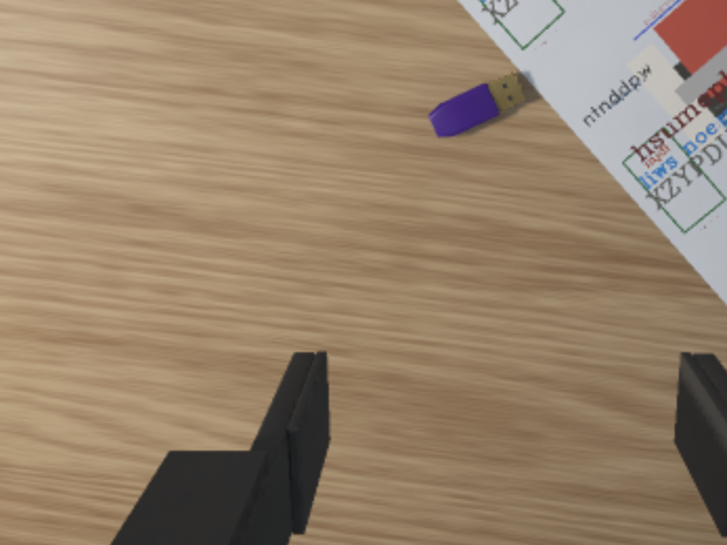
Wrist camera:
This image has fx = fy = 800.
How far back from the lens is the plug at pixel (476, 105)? 12.4 inches
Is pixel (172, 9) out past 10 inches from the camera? yep
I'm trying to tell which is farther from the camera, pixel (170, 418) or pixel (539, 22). pixel (170, 418)
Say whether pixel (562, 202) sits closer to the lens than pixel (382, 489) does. yep
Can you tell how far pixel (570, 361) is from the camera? 13.9 inches
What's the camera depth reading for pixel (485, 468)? 14.7 inches
